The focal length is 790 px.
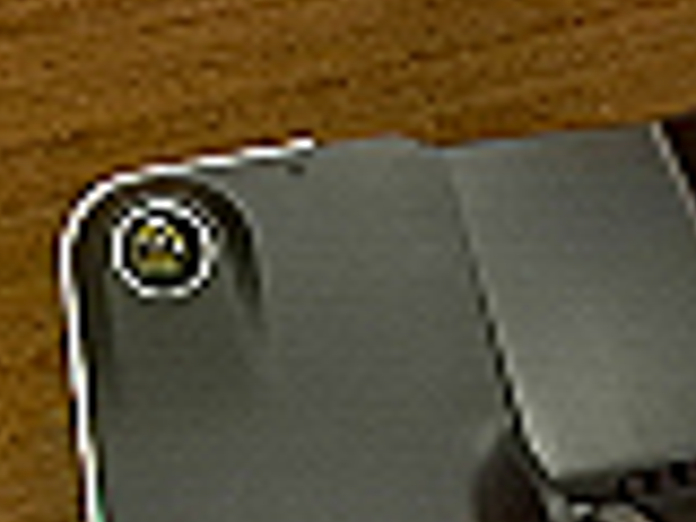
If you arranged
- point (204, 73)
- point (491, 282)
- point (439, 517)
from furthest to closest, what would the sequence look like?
point (204, 73) > point (491, 282) > point (439, 517)

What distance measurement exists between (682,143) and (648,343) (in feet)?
0.509

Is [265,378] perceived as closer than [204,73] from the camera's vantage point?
Yes

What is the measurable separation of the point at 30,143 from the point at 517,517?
56.9 centimetres

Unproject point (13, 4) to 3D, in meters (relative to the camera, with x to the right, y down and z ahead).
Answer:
(-0.312, -0.240, 0.790)

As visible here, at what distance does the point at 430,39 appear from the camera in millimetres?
821

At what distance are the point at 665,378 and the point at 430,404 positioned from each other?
0.161 meters

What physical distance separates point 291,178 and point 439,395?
15.7cm

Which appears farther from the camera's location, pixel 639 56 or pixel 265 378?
pixel 639 56

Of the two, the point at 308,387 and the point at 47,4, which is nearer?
the point at 308,387

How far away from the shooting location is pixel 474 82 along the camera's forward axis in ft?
2.697

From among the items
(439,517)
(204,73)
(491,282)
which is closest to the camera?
(439,517)

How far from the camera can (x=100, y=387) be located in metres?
0.430

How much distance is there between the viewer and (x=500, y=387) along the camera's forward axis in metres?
0.446

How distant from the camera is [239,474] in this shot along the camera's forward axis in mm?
423

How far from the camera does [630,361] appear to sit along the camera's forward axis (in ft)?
1.596

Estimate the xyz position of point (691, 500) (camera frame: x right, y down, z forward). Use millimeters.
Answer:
(169, 118, 368)

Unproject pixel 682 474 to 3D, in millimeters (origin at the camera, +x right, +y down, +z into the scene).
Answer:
(203, 130, 456)

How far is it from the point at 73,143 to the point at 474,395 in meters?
0.495

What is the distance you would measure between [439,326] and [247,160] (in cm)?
15.0

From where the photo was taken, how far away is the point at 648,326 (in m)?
0.498

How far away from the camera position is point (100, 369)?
43.3 centimetres

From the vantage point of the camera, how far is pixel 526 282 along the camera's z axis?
506 mm
